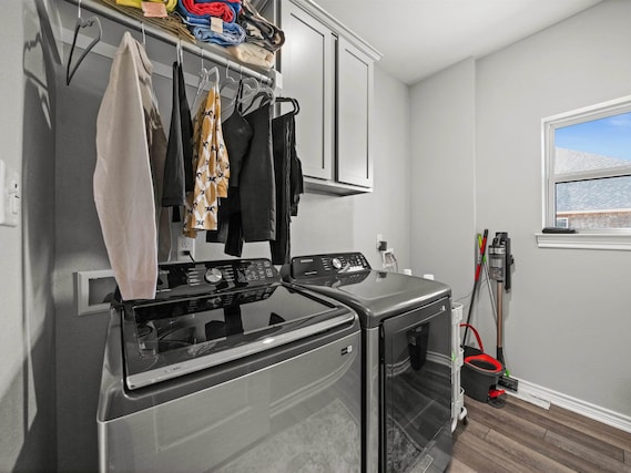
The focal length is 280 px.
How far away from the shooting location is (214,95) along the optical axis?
1.07 m

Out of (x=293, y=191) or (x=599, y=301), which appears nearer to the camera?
(x=293, y=191)

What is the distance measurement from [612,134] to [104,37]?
3156mm

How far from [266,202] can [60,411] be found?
1.09 m

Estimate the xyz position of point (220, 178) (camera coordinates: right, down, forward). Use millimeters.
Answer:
(-357, -218, 1082)

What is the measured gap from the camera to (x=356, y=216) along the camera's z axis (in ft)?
8.06

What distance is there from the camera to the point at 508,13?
2010mm

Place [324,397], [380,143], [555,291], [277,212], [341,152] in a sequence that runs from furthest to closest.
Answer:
[380,143] → [555,291] → [341,152] → [277,212] → [324,397]

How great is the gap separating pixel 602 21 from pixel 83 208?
3355 millimetres

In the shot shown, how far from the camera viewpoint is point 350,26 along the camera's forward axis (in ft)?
7.29

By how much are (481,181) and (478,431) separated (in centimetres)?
201

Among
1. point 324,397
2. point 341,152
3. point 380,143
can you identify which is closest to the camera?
point 324,397

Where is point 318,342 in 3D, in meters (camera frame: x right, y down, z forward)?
(0.01, 0.33, 0.88)

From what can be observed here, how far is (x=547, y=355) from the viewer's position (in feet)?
7.10

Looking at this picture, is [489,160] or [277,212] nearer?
[277,212]

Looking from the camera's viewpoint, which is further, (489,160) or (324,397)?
(489,160)

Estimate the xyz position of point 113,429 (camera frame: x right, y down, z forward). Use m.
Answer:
(-0.38, 0.36, 0.55)

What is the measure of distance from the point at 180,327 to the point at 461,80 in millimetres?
3056

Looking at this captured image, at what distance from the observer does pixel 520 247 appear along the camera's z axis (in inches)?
91.3

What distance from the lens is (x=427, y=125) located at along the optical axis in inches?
113

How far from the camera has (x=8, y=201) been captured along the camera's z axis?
62 cm

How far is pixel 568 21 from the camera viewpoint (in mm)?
2051

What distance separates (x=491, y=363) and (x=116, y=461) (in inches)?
99.5
